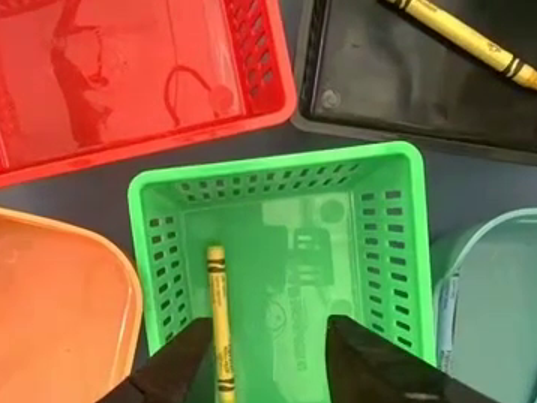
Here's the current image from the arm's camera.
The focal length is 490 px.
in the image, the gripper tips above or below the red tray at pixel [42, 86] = below
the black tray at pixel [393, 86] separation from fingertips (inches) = 7
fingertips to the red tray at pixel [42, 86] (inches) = 4 to the left, 2 up and 6 forward
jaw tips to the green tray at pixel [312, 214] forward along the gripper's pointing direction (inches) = 5
